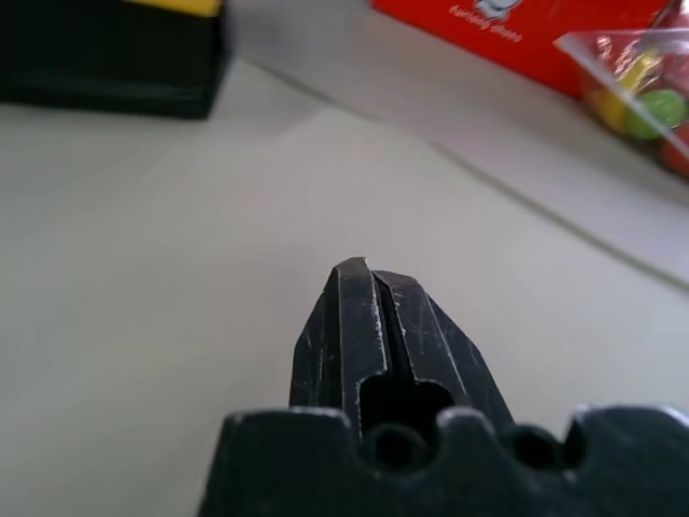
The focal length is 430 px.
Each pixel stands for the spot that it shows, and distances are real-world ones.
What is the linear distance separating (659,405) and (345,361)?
4.48 inches

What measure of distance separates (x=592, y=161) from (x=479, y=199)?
3.57 inches

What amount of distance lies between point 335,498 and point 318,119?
170 mm

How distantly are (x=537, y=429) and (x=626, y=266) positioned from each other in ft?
0.454

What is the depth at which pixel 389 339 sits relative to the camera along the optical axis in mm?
69

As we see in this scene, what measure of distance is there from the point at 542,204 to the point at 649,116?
3.56 inches

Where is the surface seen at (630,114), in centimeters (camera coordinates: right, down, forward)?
(15.5, -7.6, 22.5)

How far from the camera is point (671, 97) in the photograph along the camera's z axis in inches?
8.34

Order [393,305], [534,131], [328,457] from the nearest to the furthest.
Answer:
[328,457]
[393,305]
[534,131]

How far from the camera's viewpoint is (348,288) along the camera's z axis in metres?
0.079

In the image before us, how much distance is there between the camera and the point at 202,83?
0.168m

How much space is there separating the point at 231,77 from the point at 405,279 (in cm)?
16.0

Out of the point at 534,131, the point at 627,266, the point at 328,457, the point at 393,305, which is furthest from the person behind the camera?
the point at 534,131

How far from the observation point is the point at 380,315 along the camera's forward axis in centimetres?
7.3

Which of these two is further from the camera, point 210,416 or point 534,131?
point 534,131

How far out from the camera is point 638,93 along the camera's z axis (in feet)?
0.714

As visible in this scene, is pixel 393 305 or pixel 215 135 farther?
pixel 215 135

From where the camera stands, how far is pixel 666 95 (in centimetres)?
21.3

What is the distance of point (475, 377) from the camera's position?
0.064 m

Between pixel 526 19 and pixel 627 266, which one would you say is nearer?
pixel 627 266

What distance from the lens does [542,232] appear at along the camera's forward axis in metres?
0.172

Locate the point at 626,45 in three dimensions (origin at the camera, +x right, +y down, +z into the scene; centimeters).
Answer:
(15.3, -11.3, 22.5)

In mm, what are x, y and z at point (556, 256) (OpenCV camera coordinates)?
(84, 0, 164)
